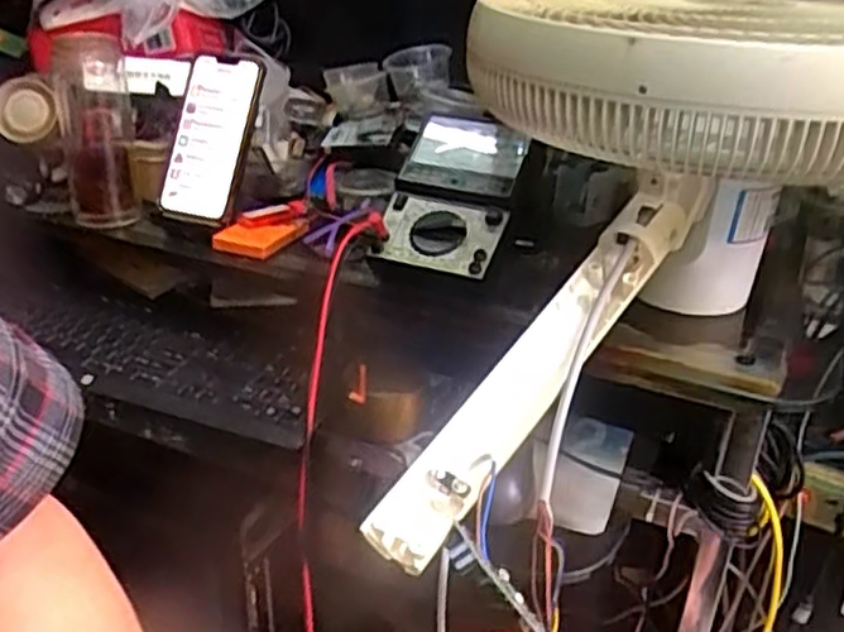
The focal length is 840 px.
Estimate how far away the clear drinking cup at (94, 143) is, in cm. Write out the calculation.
Edges: (81, 33), (113, 228)
Real size ≈ 19.0 cm
Apparent size = √((113 − 81)² + (228 − 33)²) = 198 px
Distance = focal length × real size / apparent size = 840 × 19.0 / 198 = 80.6 cm
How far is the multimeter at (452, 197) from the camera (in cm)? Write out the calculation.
Edges: (473, 120), (431, 270)
Real size ≈ 13.0 cm
Apparent size = √((473 − 431)² + (270 − 120)²) = 156 px
Distance = focal length × real size / apparent size = 840 × 13.0 / 156 = 70.0 cm
